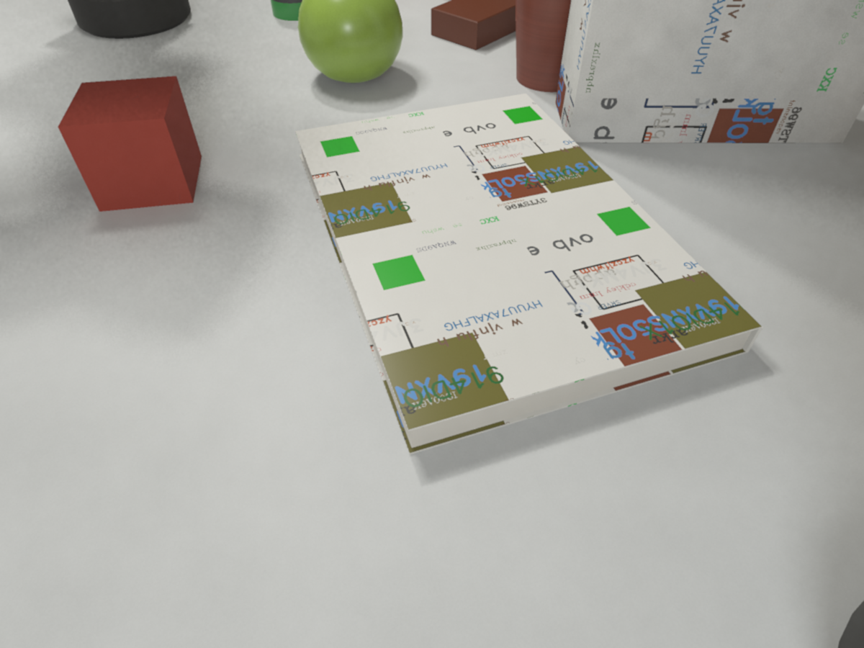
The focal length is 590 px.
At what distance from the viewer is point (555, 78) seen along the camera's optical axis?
1.437 feet

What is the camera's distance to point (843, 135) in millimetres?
390

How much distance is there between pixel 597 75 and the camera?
0.361m

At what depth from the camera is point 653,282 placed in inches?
10.77

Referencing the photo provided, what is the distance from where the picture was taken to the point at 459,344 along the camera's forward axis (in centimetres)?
24.7

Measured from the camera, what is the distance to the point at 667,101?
14.70 inches

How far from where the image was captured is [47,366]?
10.28 inches

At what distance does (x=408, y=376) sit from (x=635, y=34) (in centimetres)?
25.4

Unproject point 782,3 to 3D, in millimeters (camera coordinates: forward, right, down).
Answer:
(332, 197, -180)

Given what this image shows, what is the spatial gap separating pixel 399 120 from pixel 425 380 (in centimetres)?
21.3

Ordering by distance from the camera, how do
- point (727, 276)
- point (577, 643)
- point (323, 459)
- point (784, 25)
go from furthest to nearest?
point (784, 25), point (727, 276), point (323, 459), point (577, 643)

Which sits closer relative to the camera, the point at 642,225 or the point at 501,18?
the point at 642,225

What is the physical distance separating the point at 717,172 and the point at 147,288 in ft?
1.112

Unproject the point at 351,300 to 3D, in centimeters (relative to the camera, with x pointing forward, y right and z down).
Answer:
(29.0, -3.9, -1.2)

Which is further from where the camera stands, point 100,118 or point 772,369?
point 100,118

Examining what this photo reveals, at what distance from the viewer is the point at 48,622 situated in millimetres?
188

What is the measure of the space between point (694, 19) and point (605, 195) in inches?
4.69
